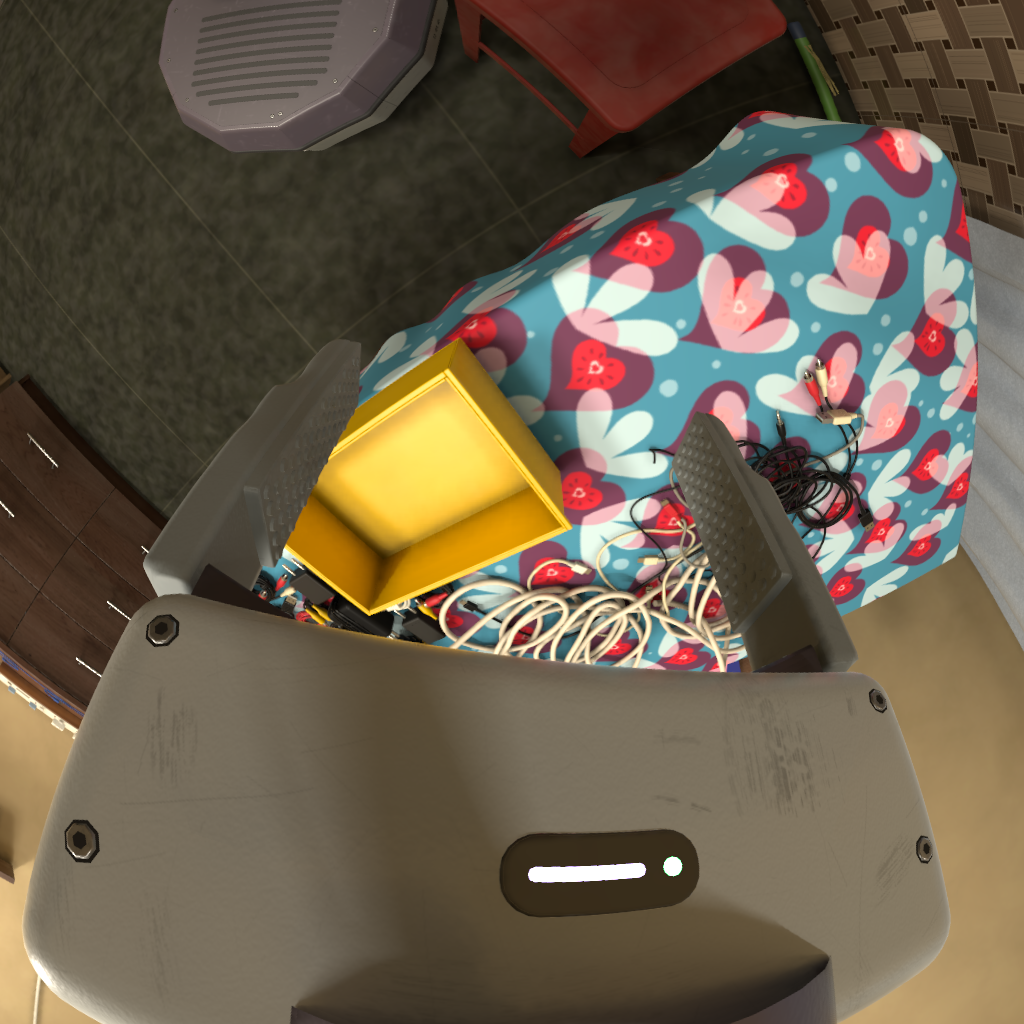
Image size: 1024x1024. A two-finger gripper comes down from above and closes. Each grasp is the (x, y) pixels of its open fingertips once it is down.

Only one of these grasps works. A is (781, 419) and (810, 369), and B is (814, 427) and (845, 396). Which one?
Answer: B

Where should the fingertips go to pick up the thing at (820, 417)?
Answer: [[814, 428], [838, 378]]

